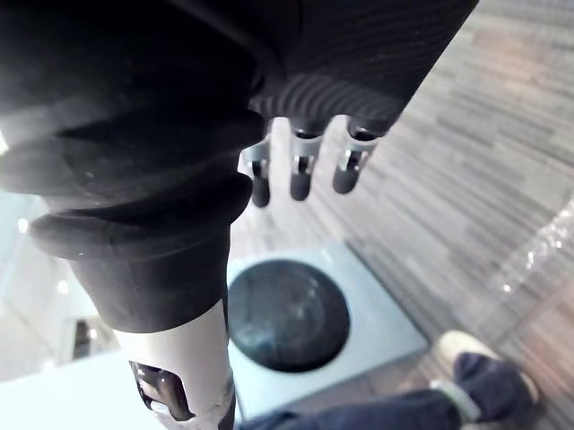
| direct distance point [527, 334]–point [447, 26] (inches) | 31.2 |
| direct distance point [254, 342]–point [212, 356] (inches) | 30.5 |
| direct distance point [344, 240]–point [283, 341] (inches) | 19.9 |
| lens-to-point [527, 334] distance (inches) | 23.6 |
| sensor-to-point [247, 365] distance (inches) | 30.1 |
